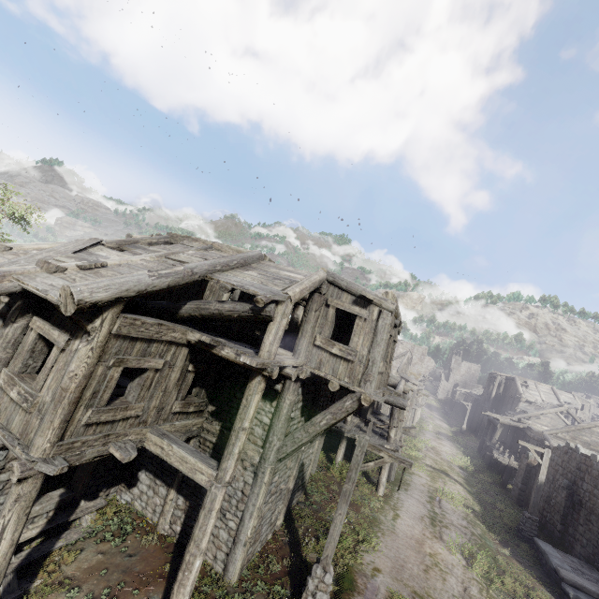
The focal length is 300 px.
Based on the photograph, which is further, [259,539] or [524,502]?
[524,502]

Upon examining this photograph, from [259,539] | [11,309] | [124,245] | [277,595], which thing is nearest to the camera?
[11,309]

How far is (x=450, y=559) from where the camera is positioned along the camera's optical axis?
38.3 feet

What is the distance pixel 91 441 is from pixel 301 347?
18.1 feet

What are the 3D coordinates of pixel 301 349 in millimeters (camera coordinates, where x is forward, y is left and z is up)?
(9148, -71, -1530)

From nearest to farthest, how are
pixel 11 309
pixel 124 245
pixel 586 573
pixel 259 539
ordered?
pixel 11 309
pixel 259 539
pixel 124 245
pixel 586 573

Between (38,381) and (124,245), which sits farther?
(124,245)

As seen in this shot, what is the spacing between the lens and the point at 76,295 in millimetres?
5250

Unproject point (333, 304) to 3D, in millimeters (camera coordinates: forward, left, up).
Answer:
(9242, -1054, -159)

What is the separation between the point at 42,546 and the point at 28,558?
1.41 ft

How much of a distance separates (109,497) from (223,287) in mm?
8474

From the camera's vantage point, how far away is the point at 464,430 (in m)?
46.6

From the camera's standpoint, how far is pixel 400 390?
16.6 m

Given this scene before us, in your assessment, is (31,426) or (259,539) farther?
(259,539)

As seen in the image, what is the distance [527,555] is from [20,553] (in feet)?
65.1

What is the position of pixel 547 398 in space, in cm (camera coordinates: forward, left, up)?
(4119, -3417, -1358)

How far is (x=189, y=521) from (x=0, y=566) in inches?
188

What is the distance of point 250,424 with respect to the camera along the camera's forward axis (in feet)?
23.1

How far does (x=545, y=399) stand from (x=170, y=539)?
4961 centimetres

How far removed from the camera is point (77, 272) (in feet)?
22.9

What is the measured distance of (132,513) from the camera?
968 cm

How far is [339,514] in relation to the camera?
8.18 metres

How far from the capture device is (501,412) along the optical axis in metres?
46.4
